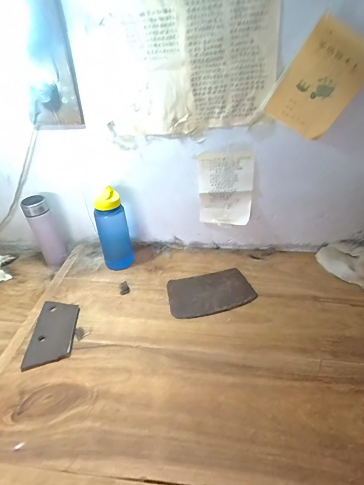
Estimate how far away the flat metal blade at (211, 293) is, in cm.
74.2
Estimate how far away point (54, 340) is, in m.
0.653
